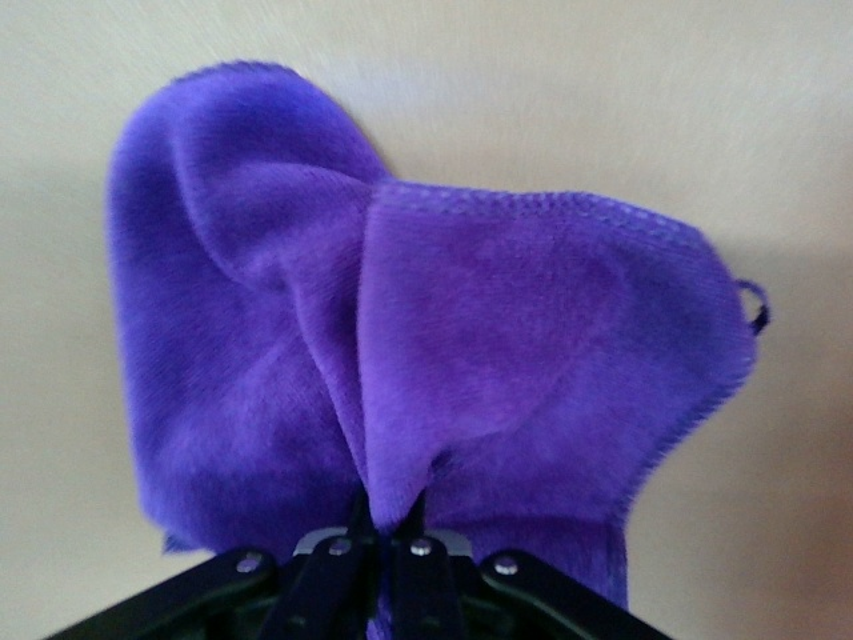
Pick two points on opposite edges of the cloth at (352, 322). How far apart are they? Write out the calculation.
True span ≈ 17.3 cm
Edge pixels: (114, 291), (748, 374)
Span in pixels = √((748 − 114)² + (374 − 291)²) = 639 px
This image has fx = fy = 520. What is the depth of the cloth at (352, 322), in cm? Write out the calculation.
Depth = focal length × true span ÷ span in pixels = 520 × 17.3 ÷ 639 = 14.1 cm
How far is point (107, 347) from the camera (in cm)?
15.7
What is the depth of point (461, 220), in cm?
12.8
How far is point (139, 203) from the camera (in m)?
0.13
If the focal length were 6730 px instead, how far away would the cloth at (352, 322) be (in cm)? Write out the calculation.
Depth = focal length × true span ÷ span in pixels = 6730 × 17.3 ÷ 639 = 182.2 cm
